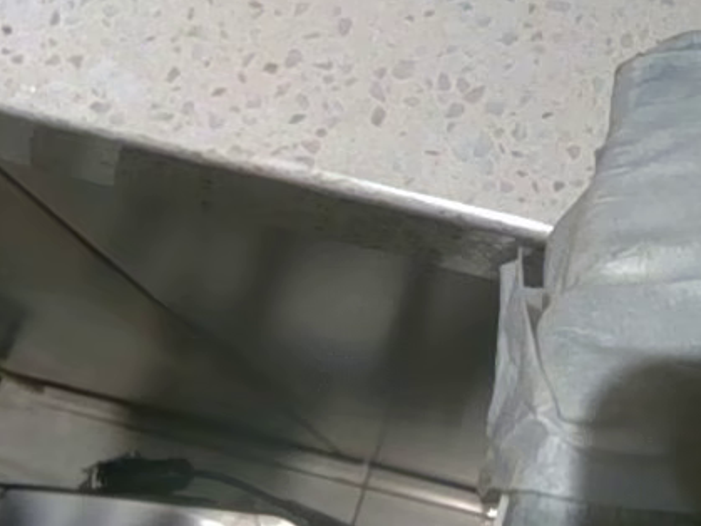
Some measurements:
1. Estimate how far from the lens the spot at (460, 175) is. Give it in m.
Approximately 0.252 m.
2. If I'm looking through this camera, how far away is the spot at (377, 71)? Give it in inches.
Approximately 10.4 in.
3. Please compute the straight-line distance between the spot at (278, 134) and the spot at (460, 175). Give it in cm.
Approximately 4.4 cm.
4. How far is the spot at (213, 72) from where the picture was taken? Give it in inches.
Approximately 10.7 in.
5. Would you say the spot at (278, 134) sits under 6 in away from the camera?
Nope.
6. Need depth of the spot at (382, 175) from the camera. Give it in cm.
Approximately 25.5 cm.
